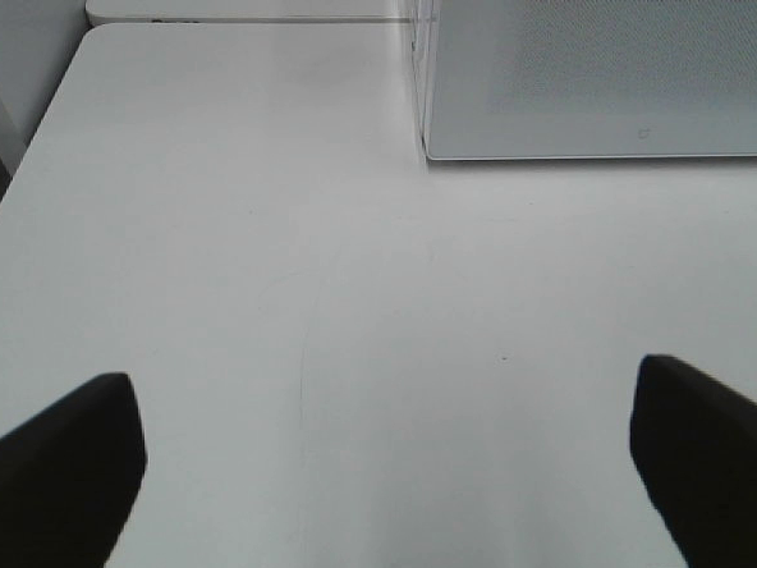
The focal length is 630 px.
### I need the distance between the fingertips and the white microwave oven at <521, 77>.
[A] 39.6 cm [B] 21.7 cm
A

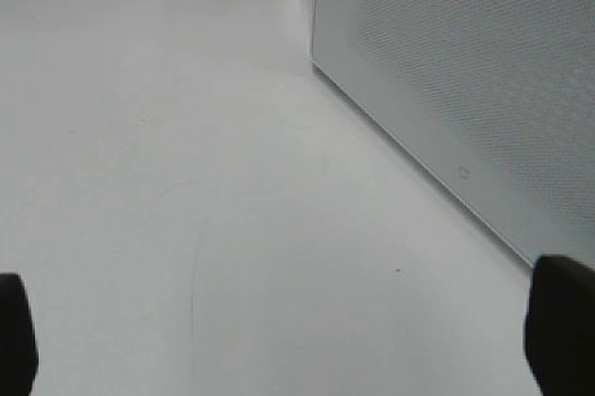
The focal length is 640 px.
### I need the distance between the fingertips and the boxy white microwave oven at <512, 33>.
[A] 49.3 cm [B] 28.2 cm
B

